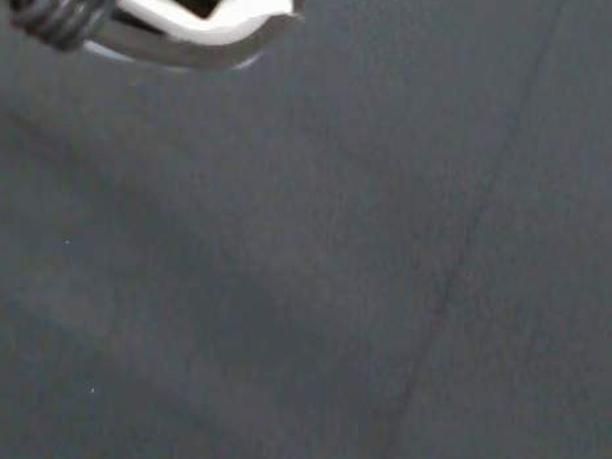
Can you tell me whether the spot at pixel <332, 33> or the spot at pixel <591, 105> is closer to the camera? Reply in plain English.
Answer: The spot at pixel <332, 33> is closer.
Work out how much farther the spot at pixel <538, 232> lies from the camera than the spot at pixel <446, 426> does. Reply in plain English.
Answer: Approximately 60 millimetres.
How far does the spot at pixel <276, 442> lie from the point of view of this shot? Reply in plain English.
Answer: 309 millimetres from the camera.
